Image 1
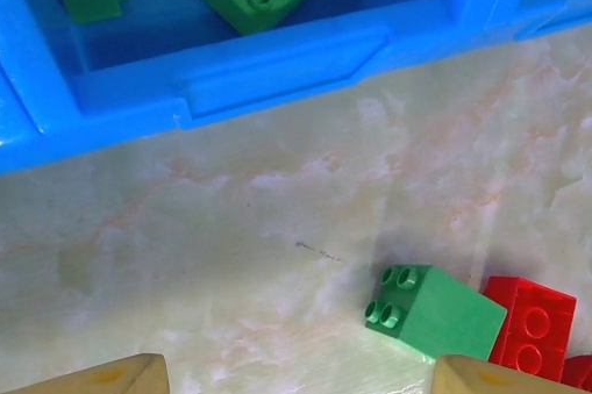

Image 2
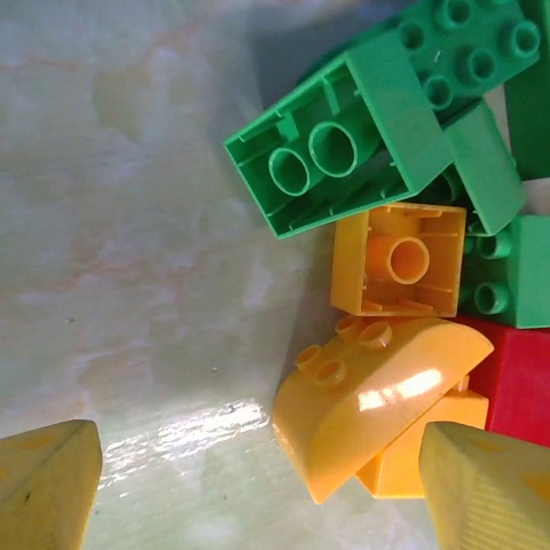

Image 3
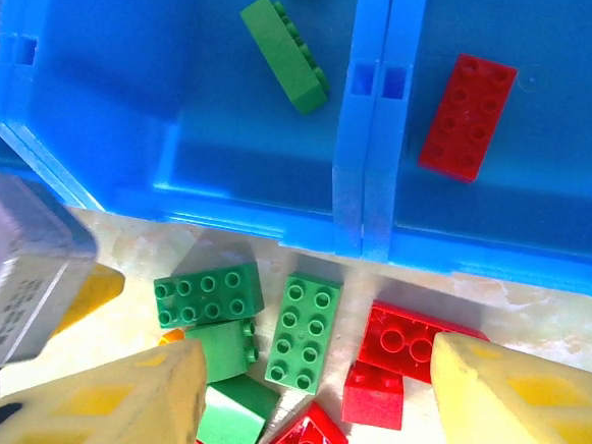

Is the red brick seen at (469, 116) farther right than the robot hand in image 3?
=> Yes
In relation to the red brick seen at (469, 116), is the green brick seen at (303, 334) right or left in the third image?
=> Left
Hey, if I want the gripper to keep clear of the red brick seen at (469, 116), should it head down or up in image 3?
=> Down
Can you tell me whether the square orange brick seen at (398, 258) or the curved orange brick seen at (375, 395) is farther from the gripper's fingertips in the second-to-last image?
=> The square orange brick
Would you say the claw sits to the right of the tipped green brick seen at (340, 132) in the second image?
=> No
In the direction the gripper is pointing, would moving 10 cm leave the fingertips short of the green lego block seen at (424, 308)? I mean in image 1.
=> No
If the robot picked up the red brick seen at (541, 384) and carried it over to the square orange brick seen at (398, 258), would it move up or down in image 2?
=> Up
